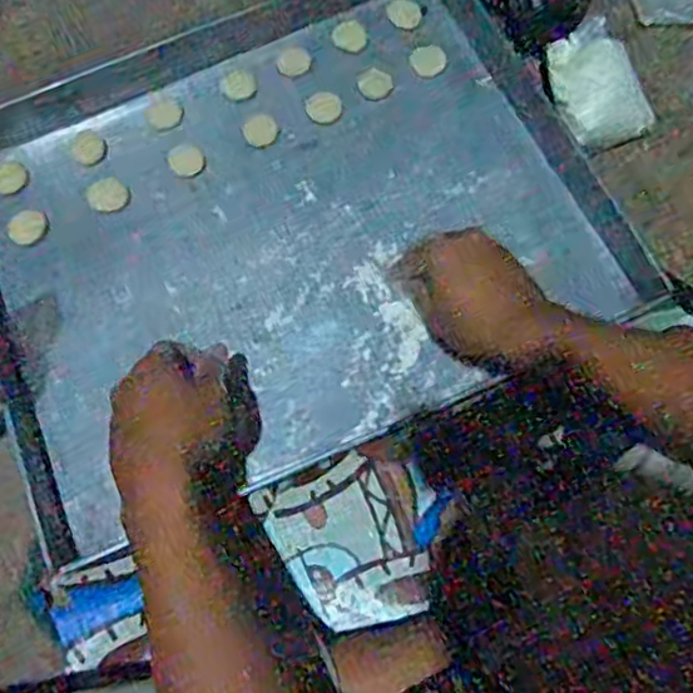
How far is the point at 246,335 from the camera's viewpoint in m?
0.633

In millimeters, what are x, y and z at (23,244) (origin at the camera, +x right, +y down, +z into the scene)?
(-287, -90, 651)

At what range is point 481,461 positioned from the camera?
0.573 meters

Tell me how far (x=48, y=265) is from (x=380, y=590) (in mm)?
390

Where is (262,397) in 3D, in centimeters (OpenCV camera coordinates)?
(-6.8, 4.2, 61.2)

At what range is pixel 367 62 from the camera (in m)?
0.715

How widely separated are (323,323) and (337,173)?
150 mm

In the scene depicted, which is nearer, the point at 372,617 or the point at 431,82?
the point at 372,617

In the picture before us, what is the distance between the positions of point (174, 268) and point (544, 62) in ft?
1.273

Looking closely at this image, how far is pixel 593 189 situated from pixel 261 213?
0.296 metres

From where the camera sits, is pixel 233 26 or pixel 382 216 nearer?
pixel 382 216

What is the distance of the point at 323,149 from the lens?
2.284 ft

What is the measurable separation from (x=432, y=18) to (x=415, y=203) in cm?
19.6

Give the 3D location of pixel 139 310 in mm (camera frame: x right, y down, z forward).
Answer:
(-179, -31, 641)

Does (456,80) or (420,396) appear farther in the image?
(456,80)

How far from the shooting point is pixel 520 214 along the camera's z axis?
0.661 m

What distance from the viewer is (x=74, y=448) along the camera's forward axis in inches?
23.33

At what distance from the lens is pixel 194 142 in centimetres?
70.0

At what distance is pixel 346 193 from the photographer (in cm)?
68.0

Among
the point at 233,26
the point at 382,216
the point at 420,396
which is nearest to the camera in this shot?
the point at 420,396

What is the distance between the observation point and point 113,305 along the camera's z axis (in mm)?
640

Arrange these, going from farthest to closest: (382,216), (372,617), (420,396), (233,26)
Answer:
(233,26) → (382,216) → (420,396) → (372,617)

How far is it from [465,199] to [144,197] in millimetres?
295
